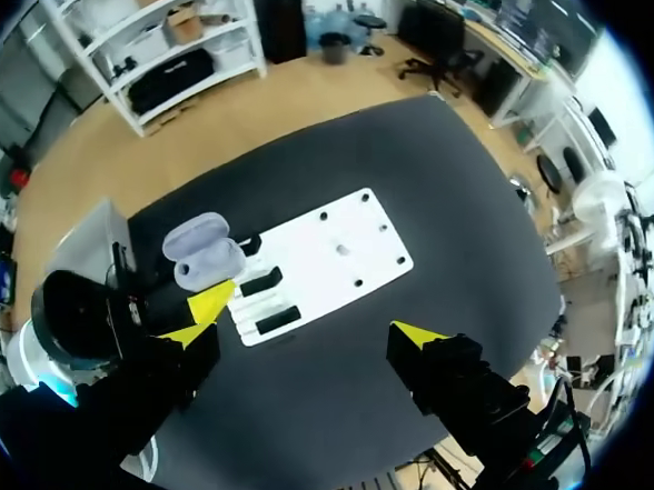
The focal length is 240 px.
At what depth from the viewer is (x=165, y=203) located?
39.4 centimetres

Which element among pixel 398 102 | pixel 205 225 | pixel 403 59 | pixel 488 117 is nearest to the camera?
pixel 205 225

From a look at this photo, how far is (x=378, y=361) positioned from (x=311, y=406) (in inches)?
5.02

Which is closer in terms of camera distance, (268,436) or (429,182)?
(268,436)

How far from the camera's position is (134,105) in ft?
3.57

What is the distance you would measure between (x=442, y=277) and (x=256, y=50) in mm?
1951

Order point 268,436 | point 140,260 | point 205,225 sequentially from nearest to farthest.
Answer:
1. point 205,225
2. point 268,436
3. point 140,260

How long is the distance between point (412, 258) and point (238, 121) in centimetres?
152.3

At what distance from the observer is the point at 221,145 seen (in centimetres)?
132.1

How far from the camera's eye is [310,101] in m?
1.45

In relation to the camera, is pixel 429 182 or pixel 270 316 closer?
pixel 270 316

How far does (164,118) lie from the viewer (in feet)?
4.42

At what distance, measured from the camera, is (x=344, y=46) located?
4.647ft

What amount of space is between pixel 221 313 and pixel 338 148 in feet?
1.22

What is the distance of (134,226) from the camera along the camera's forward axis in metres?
0.38

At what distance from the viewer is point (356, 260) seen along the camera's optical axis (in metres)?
0.37

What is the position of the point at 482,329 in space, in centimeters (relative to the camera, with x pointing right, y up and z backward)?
(29.2, -15.6, -34.9)

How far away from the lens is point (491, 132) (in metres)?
1.52

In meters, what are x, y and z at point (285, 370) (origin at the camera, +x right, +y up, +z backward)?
(-0.061, -0.194, -0.323)

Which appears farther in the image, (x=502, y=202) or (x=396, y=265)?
(x=502, y=202)

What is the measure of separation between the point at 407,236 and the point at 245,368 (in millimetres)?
347

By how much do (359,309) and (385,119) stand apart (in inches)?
16.13

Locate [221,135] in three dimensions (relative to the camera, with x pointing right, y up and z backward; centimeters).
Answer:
(-69.4, 74.4, -134.5)
